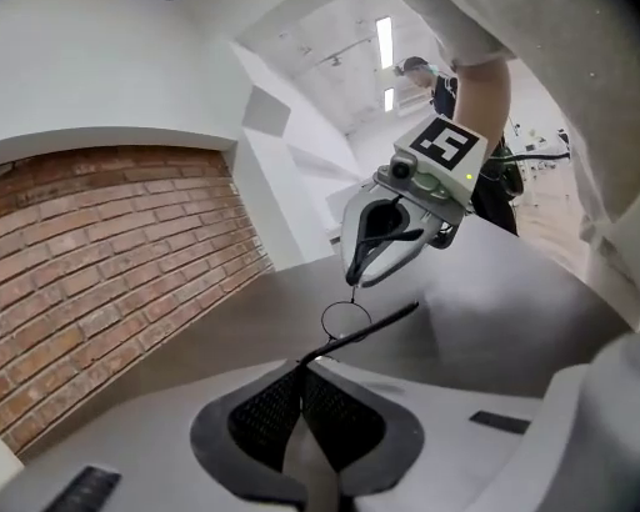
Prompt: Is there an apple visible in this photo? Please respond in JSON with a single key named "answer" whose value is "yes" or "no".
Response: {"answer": "no"}

Prompt: In this photo, does the lens located at x=345, y=317 lie less than 400 mm from the point the shot was taken from? Return a boolean.
Response: true

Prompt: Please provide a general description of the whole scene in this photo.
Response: The photo shows a dark, thin item with a thin ring-shaped loop near two grippers, one in the foreground and another farther away bearing a black-and-white square marker. A grey surface lies beneath them, with a red brick wall on the left. White walls, ceiling lights and a person in dark clothing are visible in the background.

Prompt: What's the camera's distance to the point at x=320, y=231 in millimeters? Tell me briefly.
Response: I'd say 1228 mm.

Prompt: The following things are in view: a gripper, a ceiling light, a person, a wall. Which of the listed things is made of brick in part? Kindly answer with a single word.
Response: Wall

Prompt: I'd like the distance from the camera to the point at x=281, y=146. Answer in millimeters. Tell me briefly.
Response: Maybe 1119 mm.

Prompt: If I drew a straight line from the lens located at x=345, y=317 to the point at x=258, y=332, how long would it be in millimeters? Tell me briefly.
Response: Just about 160 mm.

